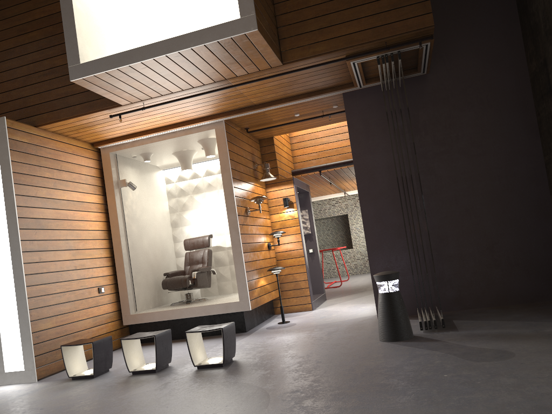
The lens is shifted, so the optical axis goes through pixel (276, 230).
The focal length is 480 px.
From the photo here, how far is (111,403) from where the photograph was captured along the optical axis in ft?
13.1

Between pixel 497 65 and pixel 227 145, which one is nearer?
pixel 497 65

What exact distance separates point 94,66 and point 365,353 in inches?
151

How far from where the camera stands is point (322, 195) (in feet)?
44.8

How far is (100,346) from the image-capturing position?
5237 millimetres

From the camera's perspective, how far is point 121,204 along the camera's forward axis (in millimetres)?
7289

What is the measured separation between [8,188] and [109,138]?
5.93 feet

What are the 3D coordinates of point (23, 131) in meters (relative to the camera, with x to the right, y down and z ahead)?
(-3.08, -1.22, 5.83)

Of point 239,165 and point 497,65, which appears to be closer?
point 497,65

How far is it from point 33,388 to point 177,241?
403 cm

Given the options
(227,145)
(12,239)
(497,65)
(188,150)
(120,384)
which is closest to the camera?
(120,384)

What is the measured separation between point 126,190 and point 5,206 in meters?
2.14

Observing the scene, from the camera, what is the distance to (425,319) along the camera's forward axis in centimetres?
501

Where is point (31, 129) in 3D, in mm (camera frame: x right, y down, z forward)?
(-3046, -1261, 5949)

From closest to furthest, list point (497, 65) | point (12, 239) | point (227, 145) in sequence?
point (12, 239) < point (497, 65) < point (227, 145)

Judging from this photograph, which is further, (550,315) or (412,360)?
(550,315)

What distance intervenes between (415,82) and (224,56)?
8.94 ft

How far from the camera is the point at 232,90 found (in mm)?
5741

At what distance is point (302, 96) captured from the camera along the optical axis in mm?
6264

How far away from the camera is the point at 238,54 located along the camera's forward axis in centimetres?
477

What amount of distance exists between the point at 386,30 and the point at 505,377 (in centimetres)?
352

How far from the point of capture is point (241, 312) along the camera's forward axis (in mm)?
6825

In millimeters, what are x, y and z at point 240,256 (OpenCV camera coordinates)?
(-491, 354, 6636)
